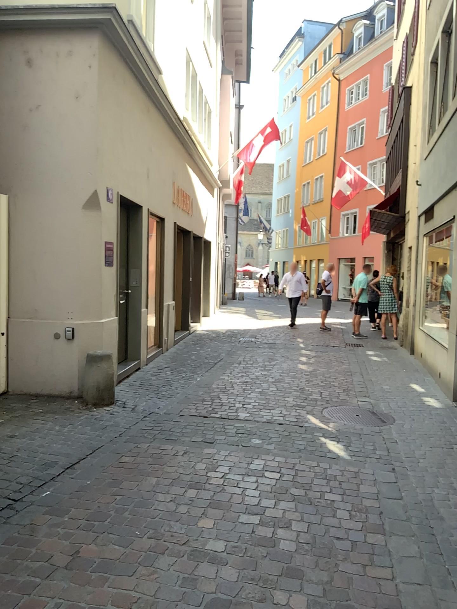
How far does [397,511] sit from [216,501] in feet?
3.65

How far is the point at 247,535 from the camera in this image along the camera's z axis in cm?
275

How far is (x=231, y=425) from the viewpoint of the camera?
186 inches

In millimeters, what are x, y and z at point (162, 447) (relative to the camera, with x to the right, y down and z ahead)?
(-539, 1153, 4066)

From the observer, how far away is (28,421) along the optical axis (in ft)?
15.2

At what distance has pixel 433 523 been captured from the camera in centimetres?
300

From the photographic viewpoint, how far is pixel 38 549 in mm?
2541

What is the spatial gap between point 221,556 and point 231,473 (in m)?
1.07

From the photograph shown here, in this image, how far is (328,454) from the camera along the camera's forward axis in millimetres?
4070

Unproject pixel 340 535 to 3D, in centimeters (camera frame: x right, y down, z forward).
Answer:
(61, 128, 281)

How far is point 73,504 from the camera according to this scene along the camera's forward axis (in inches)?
120

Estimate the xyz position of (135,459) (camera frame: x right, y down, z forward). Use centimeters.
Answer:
(-70, 116, 378)

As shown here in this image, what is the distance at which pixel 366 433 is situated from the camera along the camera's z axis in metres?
4.65

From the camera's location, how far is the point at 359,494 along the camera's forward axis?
334cm
